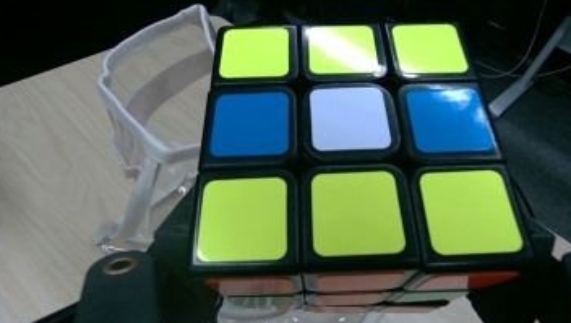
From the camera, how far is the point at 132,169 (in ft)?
0.783

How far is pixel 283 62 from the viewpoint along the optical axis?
8.4 centimetres

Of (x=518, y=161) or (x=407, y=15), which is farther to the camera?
(x=407, y=15)

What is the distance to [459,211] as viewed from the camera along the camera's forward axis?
65mm

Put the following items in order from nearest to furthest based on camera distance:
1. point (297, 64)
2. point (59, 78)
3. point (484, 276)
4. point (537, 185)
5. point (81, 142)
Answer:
point (484, 276) → point (297, 64) → point (81, 142) → point (59, 78) → point (537, 185)

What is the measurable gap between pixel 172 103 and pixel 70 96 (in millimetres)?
128

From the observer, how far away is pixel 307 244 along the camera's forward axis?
0.063 meters

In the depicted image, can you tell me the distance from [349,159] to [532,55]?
2.235 metres

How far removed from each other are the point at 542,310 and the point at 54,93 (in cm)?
55.0

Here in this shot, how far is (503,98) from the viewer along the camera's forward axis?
5.283ft

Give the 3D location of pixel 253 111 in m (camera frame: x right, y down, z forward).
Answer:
(-0.007, -0.011, 0.078)

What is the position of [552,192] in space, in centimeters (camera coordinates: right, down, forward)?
(106.2, 12.2, 133.1)

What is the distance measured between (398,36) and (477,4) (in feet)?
6.941

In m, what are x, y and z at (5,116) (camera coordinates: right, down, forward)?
(-0.335, -0.054, 0.442)

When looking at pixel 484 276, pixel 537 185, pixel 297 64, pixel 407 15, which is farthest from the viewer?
pixel 407 15

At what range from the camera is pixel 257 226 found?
2.59 inches

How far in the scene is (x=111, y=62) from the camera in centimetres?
25.0

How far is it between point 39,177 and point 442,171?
43.6 centimetres

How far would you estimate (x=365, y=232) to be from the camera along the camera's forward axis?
0.064 meters

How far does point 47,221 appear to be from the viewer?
359 mm

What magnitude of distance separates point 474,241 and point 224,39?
0.072m

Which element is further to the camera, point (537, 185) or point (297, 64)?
point (537, 185)

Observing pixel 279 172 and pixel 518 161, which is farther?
pixel 518 161
